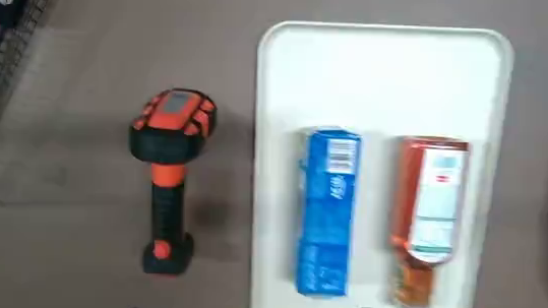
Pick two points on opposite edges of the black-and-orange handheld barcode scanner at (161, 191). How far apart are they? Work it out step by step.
Physical size: about 19.9 cm
Edges: (147, 271), (180, 88)
Size in pixels = sqrt((180 - 147)^2 + (271 - 88)^2) = 186 px
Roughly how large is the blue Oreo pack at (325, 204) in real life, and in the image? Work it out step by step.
Physical size: about 17.4 cm
Edges: (317, 293), (333, 130)
Size in pixels = sqrt((333 - 317)^2 + (293 - 130)^2) = 164 px
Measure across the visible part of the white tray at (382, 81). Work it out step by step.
Physical size: about 27.3 cm
Edges: (254, 181), (490, 191)
Size in pixels = sqrt((490 - 254)^2 + (191 - 181)^2) = 236 px
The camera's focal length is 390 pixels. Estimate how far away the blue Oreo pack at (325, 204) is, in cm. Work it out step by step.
Distance = focal length * physical size / size in pixels = 390 * 17.4 / 164 = 41.4 cm
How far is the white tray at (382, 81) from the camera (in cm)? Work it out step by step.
Distance = focal length * physical size / size in pixels = 390 * 27.3 / 236 = 45.1 cm
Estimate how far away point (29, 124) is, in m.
0.456
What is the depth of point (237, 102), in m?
0.440
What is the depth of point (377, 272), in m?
0.481
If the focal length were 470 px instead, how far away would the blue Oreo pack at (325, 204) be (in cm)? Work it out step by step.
Distance = focal length * physical size / size in pixels = 470 * 17.4 / 164 = 49.9 cm
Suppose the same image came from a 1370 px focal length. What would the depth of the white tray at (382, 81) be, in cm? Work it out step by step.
Distance = focal length * physical size / size in pixels = 1370 * 27.3 / 236 = 158.5 cm
